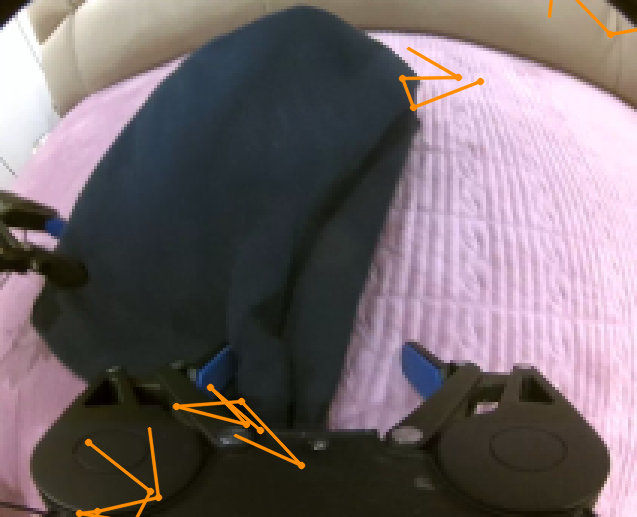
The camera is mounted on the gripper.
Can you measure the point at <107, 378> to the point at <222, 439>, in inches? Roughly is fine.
2 inches.
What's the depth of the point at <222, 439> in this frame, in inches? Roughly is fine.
2 inches.
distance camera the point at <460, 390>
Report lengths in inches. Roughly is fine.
3 inches.
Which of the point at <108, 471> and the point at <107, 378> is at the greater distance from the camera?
The point at <107, 378>.
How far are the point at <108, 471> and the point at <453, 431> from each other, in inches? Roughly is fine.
3 inches.
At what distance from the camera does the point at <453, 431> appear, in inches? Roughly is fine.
2 inches.
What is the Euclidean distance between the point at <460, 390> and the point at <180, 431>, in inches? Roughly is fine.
3 inches.
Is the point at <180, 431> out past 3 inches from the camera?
No.
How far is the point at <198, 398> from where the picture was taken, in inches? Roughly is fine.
3 inches.
